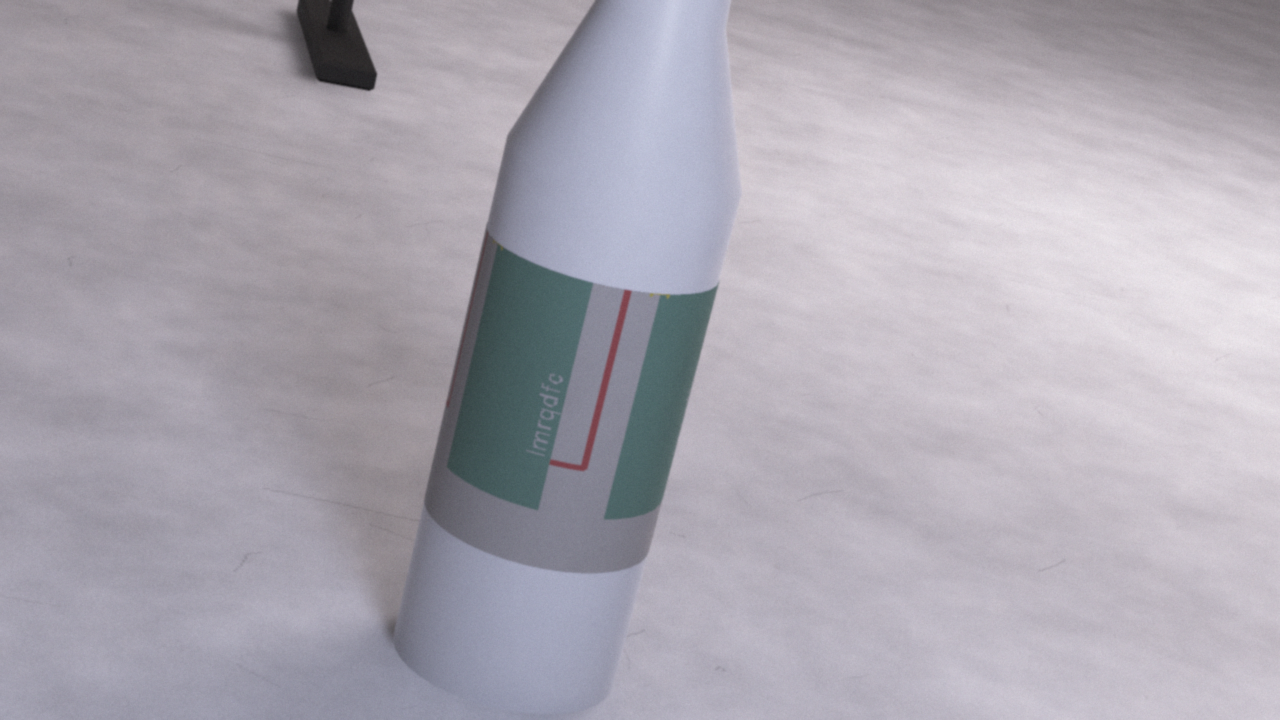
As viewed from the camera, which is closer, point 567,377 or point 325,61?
point 567,377

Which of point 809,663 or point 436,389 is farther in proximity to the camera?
point 436,389

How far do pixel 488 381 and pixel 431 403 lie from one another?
22.1cm

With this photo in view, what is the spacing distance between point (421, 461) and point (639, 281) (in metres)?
0.20

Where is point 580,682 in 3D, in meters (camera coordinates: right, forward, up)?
(-0.015, 0.613, -0.083)

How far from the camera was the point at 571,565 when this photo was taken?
0.60 meters

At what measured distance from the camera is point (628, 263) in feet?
1.88

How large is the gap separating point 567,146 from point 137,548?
0.17m

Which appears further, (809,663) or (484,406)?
(809,663)

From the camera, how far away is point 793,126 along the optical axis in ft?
4.58

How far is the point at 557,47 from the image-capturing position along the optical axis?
1453 mm

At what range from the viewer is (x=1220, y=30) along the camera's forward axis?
234.3 centimetres

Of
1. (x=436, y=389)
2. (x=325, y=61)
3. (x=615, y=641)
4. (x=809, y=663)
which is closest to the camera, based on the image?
(x=615, y=641)

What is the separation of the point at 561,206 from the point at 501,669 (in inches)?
4.74

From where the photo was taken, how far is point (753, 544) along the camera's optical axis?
75.6 centimetres

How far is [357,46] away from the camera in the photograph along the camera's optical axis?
1.26 metres

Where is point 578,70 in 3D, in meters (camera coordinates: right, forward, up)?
(-0.015, 0.573, 0.069)

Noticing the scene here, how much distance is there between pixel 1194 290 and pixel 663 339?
718 mm

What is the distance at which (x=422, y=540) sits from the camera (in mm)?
614

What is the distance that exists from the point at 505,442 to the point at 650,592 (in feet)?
0.42

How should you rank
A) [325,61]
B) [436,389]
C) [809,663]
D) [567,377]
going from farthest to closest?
1. [325,61]
2. [436,389]
3. [809,663]
4. [567,377]

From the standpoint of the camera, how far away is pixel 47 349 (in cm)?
77.0

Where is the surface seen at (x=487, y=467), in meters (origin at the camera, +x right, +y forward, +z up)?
(-0.038, 0.592, -0.027)
